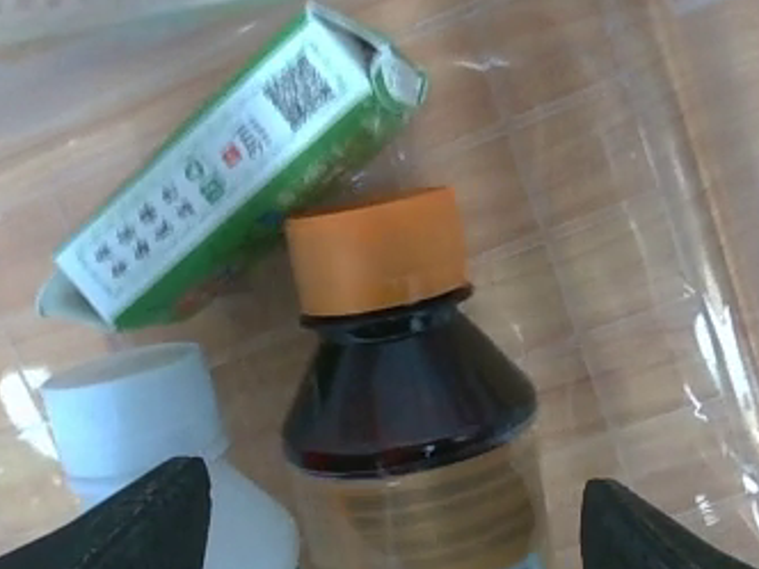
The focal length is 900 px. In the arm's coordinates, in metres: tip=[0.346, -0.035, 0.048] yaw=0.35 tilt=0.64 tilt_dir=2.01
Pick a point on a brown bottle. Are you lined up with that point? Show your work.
Brown bottle: at (410, 444)
Where the gripper would land if lowered straight down: (391, 489)
Offset right in the image ≈ 0.004 m
Offset up in the image ≈ 0.011 m
Image right, in the arm's axes = (cos(yaw), sin(yaw)) = (cos(0.35), sin(0.35)) = (0.939, 0.343)
Image up, in the arm's axes = (-sin(yaw), cos(yaw)) = (-0.343, 0.939)
Move = offset right * image right + offset up * image up = 0.004 * (0.939, 0.343) + 0.011 * (-0.343, 0.939) = (0.000, 0.012) m
Goal = tip + move = (0.346, -0.035) + (0.000, 0.012) = (0.346, -0.023) m
Distance to move = sqrt(0.000^2 + 0.012^2) = 0.012 m
Lined up (within 0.02 m)? 0.012 < 0.02, so yes
